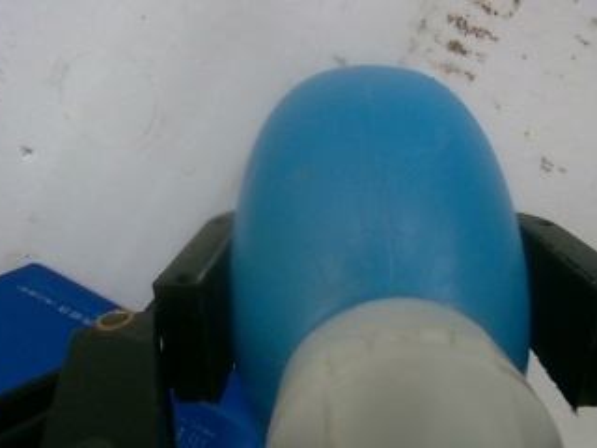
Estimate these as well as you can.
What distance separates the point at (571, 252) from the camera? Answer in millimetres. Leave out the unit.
77
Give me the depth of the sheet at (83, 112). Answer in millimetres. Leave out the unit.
224
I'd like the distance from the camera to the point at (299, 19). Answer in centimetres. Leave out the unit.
20.4
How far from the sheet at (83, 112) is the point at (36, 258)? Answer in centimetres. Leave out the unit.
8.8
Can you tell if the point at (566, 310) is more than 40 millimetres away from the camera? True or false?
True.
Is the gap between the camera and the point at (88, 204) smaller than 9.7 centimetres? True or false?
False.
